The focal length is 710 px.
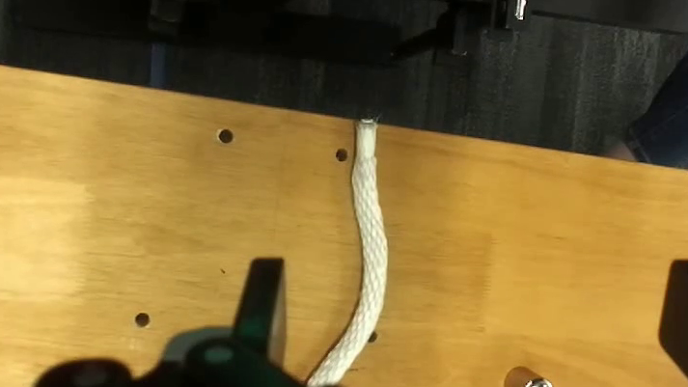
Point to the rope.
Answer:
[375, 244]

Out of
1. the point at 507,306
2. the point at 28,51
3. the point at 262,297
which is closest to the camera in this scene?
the point at 262,297

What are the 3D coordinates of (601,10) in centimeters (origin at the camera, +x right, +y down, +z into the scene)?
(19.6, -14.0, 54.2)

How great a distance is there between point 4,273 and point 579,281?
1.325 ft

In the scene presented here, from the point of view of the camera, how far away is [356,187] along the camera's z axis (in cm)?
48.8

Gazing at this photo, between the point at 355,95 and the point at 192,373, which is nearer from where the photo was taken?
the point at 192,373

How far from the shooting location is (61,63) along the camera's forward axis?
115.4cm

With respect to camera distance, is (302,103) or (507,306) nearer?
(507,306)

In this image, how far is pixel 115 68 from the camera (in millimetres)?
1172

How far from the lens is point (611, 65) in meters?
1.363

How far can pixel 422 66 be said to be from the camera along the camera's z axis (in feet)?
4.190

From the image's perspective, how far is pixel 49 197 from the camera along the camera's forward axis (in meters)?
0.447

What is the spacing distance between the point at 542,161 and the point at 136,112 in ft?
0.957

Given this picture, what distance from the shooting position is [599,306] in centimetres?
54.4

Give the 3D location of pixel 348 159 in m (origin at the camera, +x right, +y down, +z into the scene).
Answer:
(0.003, -0.023, 0.493)

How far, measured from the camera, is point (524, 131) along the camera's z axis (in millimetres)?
1326

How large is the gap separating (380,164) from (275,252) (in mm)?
95

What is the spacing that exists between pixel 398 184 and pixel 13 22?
0.889m
